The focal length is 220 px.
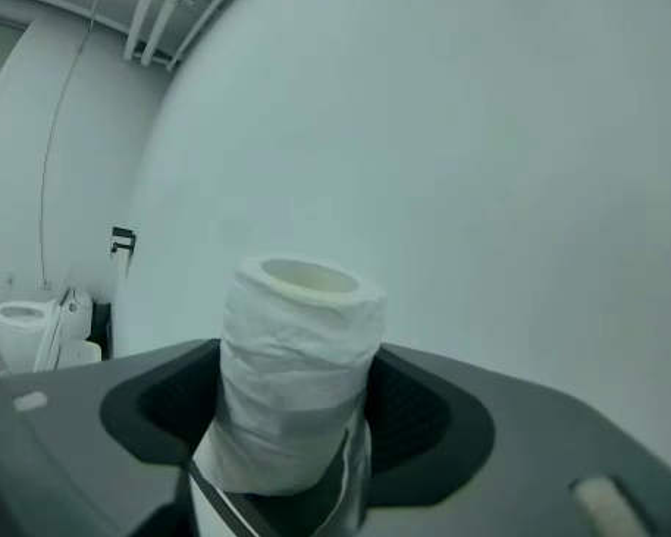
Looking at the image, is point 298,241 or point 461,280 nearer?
point 461,280

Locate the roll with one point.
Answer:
(298,373)

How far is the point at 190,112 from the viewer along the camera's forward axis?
510 millimetres

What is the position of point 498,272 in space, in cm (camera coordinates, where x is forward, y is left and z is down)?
(10.8, -8.6, 0.4)

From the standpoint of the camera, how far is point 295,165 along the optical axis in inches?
7.86

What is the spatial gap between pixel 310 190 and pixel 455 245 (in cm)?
12.4

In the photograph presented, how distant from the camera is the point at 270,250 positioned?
20.9 cm

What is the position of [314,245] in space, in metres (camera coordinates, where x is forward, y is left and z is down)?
(0.178, 0.016, -0.018)

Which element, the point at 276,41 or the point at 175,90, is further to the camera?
the point at 175,90

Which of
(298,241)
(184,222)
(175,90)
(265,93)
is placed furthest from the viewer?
(175,90)

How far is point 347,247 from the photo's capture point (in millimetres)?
161

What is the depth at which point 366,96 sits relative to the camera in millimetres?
159

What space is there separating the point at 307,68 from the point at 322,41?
46 mm

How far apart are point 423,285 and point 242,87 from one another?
1.434 ft

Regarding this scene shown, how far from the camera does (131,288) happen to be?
0.70 m

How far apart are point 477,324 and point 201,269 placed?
32.5 cm

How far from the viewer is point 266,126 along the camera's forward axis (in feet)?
0.78

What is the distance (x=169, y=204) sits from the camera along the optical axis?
0.46 m
